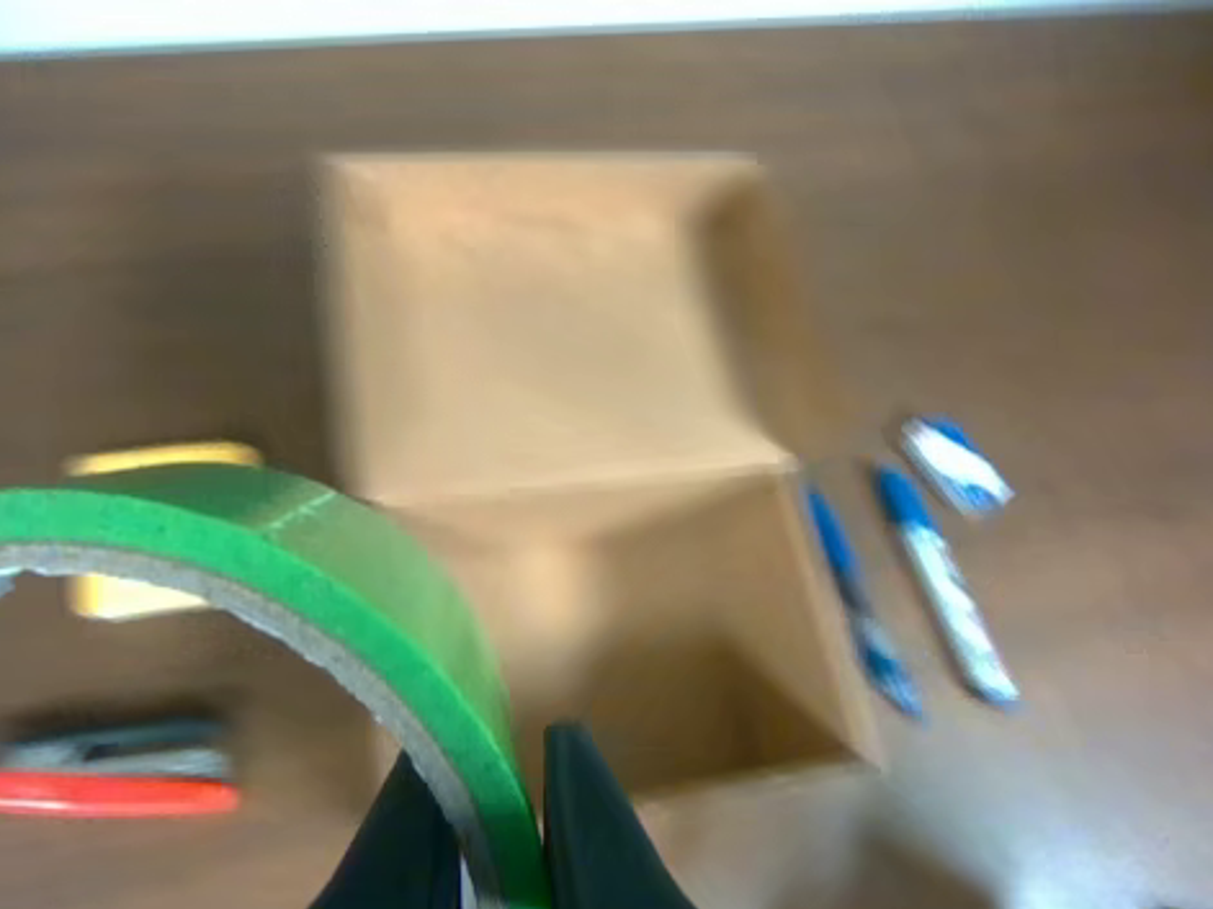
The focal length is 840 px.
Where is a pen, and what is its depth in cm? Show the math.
Location: (941, 583)
Edges: (885, 467), (999, 704)
Span in pixels = sqrt((999 - 885)^2 + (704 - 467)^2) = 263 px
Actual span: about 14.5 cm
Depth = focal length * actual span / span in pixels = 840 * 14.5 / 263 = 46.3 cm
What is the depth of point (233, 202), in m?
0.487
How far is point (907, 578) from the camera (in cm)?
48.1
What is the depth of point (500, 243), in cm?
38.6
